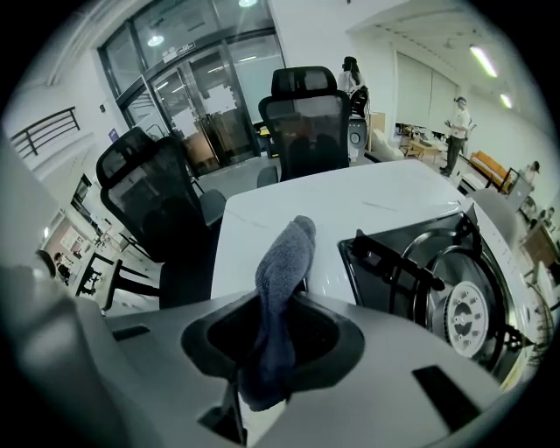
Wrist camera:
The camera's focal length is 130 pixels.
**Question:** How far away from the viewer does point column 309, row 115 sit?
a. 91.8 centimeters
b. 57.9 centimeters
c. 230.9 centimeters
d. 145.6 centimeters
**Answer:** b

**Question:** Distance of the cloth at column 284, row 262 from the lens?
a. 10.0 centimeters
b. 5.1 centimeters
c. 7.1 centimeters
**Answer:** a

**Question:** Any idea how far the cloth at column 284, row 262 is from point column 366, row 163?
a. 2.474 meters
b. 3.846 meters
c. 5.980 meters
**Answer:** a

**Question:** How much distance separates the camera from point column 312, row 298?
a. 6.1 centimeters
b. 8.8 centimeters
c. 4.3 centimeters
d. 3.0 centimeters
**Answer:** b

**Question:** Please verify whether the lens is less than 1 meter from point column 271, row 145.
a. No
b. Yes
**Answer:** a

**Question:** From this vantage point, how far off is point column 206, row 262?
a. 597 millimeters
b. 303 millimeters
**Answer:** a

